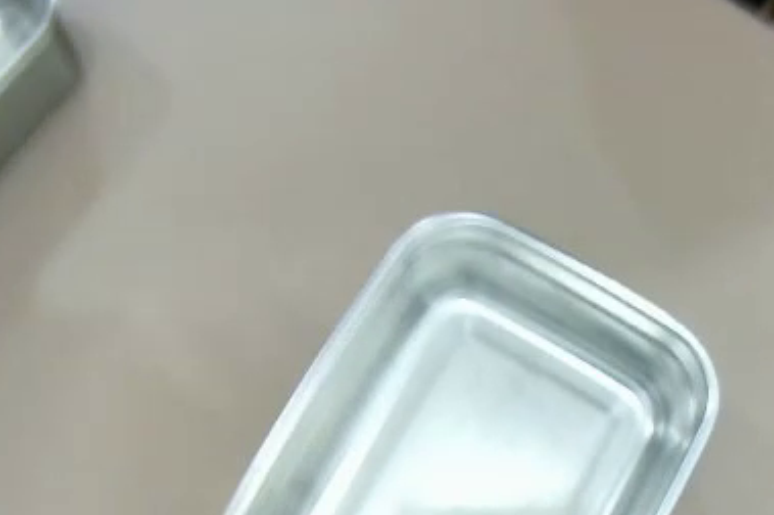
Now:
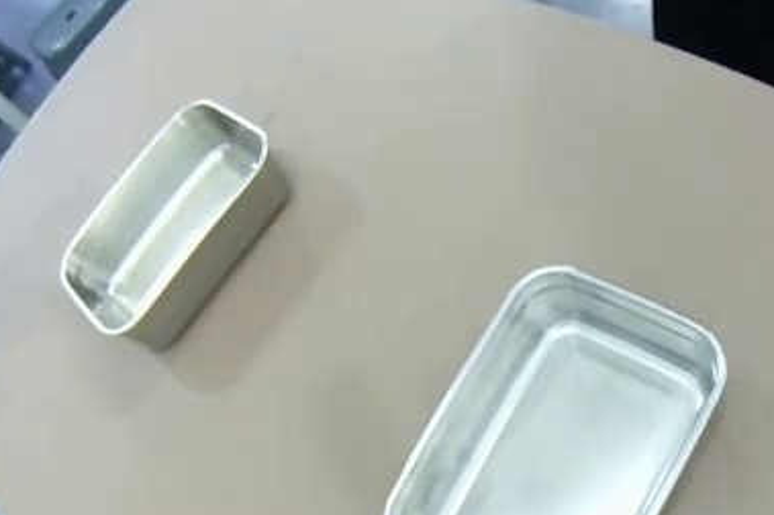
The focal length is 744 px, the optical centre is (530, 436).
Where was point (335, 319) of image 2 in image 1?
[123, 262]
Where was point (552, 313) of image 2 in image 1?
[443, 279]
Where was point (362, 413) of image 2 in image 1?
[155, 408]
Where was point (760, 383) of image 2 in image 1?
[729, 404]
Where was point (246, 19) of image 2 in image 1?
out of view
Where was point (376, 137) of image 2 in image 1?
[209, 7]
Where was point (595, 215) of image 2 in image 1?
[511, 143]
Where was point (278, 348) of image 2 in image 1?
[41, 301]
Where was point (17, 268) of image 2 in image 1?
out of view
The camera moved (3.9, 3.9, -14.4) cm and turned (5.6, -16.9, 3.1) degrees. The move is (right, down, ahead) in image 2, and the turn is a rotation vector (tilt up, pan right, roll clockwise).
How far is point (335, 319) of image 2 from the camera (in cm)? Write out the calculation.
In image 1: (123, 262)
Lens distortion: too large to triangulate
Estimated depth ≈ 48.9 cm
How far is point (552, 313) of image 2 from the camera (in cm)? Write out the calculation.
In image 1: (443, 279)
Lens distortion: small
With the camera's turn undone = (443, 279) rotated by (-5.6, 16.9, -3.1) degrees = (658, 352)
Disparity in x = 658 − 552 = 106 px
Pixels from centre = 658 − 530 = 128 px
Depth = (focal length × move right − pixels from centre × move ahead) ÷ disparity = (744 × 3.9 − 128 × (-14.4)) ÷ 106 = (2901.6 − (-1843.2)) ÷ 106 = 4744.8 ÷ 106 = 44.8 cm
